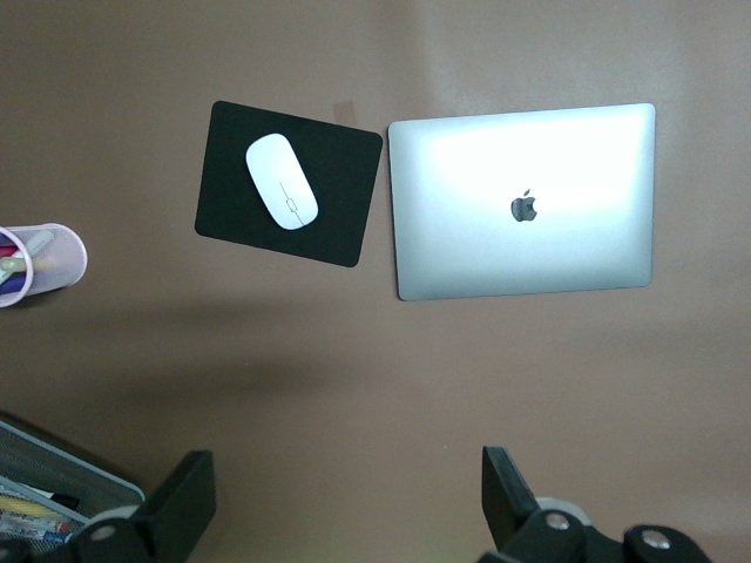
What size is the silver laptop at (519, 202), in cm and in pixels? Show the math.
True size ≈ 30.0 cm
Endpoints: (393, 211), (653, 194)
Apparent size = √((653 - 393)² + (211 - 194)²) = 261 px
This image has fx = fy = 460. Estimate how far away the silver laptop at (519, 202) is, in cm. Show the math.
Distance = focal length × true size / apparent size = 460 × 30.0 / 261 = 52.9 cm
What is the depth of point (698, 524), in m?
0.593
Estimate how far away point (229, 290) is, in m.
0.568
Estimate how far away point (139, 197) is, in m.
0.554
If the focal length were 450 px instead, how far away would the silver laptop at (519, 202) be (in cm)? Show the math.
Distance = focal length × true size / apparent size = 450 × 30.0 / 261 = 51.7 cm
